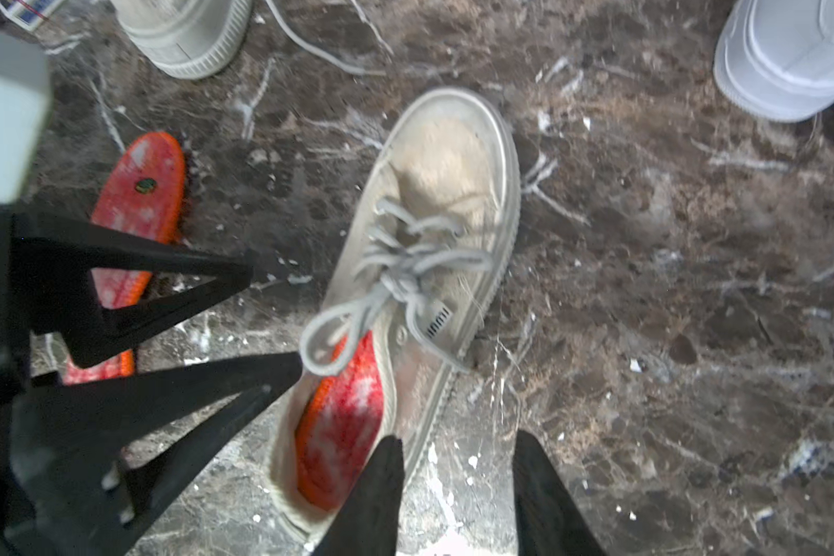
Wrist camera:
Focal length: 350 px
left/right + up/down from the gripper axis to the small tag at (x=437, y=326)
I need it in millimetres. 9 millimetres to the left, 28 millimetres down
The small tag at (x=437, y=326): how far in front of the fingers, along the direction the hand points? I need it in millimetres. About 85 millimetres
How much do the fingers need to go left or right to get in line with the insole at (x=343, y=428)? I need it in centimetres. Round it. 6 centimetres to the left
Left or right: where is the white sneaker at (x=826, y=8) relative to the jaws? Right
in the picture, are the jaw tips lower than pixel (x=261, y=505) No
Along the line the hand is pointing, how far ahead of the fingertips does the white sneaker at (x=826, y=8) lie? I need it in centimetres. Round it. About 14 centimetres
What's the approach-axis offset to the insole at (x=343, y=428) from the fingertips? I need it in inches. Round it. About 3 inches
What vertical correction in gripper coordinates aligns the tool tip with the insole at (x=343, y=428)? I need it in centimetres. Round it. 8 centimetres down
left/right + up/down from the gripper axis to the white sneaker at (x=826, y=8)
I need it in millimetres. 181 millimetres to the right, 109 millimetres up
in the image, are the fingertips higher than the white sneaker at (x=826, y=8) No
